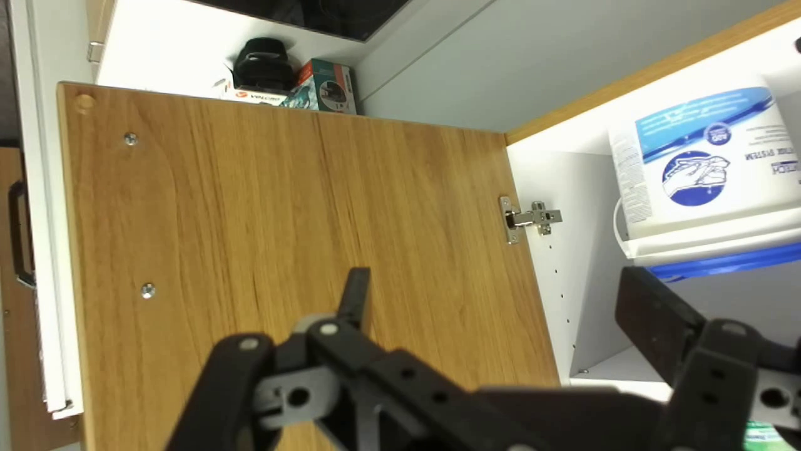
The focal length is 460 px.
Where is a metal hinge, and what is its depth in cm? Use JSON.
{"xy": [540, 217], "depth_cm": 58.5}
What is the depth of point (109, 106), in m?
0.299
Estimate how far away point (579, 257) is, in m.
0.628
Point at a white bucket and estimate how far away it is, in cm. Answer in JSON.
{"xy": [704, 157], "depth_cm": 46.3}
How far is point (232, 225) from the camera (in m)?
0.335
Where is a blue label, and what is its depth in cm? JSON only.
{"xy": [699, 119], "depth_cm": 46.7}
